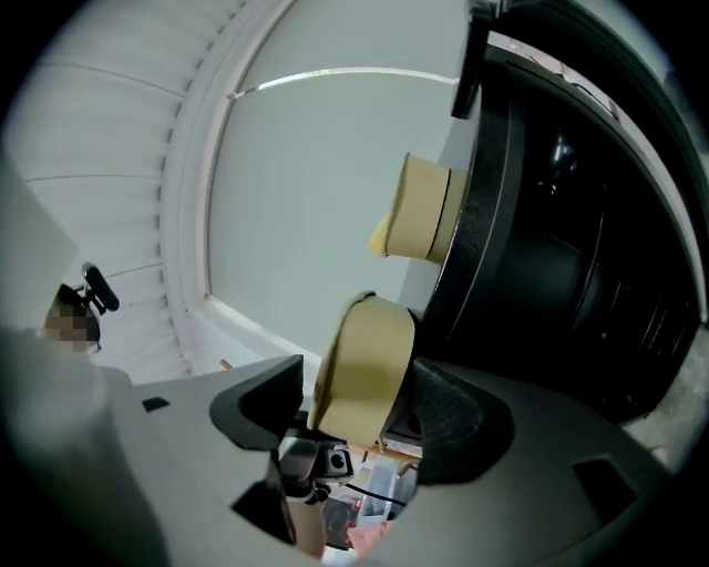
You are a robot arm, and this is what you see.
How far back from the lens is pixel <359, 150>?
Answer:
Roughly 0.663 m.
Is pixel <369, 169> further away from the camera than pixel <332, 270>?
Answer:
No.
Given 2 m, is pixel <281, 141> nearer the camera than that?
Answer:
Yes.
